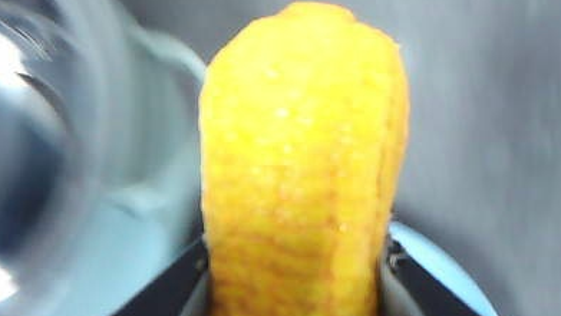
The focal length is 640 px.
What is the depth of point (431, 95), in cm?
37.7
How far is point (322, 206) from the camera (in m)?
0.099
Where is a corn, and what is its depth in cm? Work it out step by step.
Location: (304, 98)
Edge pixels: (206, 238), (381, 239)
Span in pixels = sqrt((381 - 206)^2 + (239 - 238)^2) = 175 px
Actual span: about 2.9 cm
Distance from the camera = focal length * actual span / span in pixels = 640 * 2.9 / 175 = 10.6 cm
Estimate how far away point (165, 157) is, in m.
0.261
